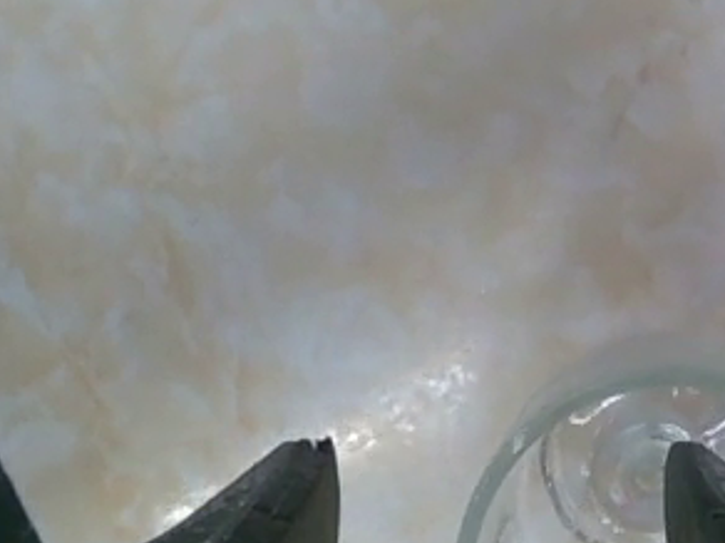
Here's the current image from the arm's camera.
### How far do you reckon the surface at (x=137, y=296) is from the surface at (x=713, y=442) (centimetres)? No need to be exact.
15 centimetres

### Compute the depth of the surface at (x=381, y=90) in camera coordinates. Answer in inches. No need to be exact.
11 inches

